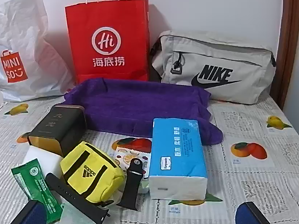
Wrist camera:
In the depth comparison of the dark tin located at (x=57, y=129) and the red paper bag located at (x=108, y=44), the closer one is the dark tin.
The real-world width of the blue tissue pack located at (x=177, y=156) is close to 8.6cm.
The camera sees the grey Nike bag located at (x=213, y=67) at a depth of 56.8cm.
